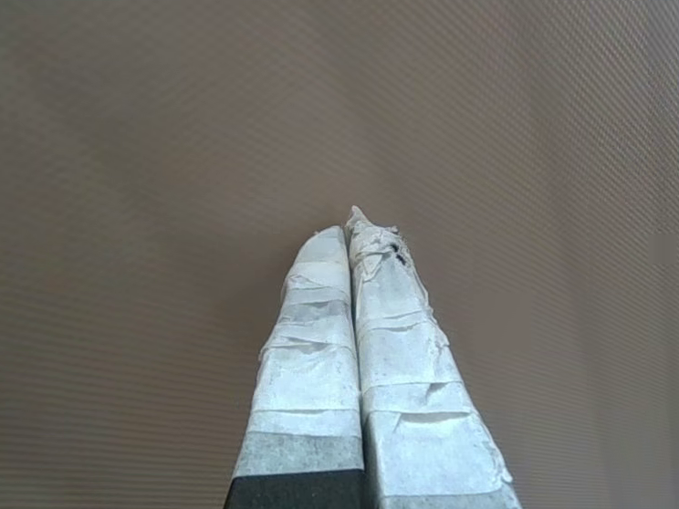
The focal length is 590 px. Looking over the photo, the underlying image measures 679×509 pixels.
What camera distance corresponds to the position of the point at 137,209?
0.420 ft

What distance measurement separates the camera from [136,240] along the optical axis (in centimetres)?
13.1

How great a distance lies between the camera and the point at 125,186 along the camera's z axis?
0.125 m

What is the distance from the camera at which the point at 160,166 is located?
5.02 inches
